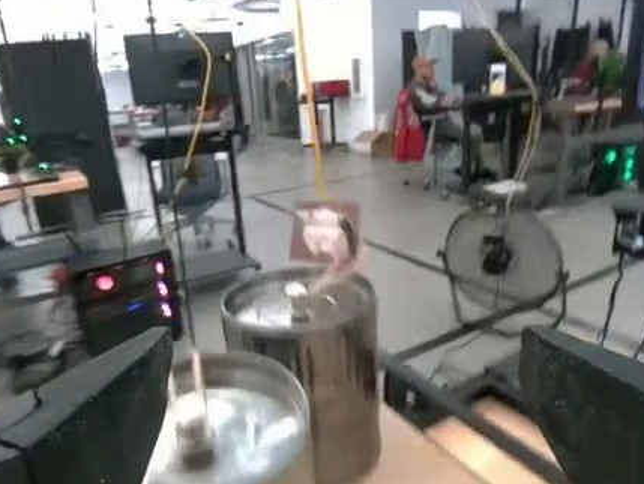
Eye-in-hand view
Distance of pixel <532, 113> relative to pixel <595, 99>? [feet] The distance from pixel <595, 99> to pixel <532, 113> is 1.9 feet.
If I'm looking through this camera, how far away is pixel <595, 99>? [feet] As far as I can tell, pixel <595, 99> is 13.6 feet from the camera.
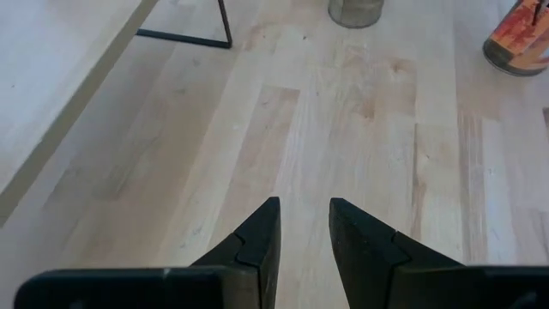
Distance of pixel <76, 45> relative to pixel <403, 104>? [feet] The distance from pixel <403, 104> to pixel <76, 45> is 1.1 feet.
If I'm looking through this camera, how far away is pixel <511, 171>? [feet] As far as I can tell, pixel <511, 171> is 0.9 feet from the camera.
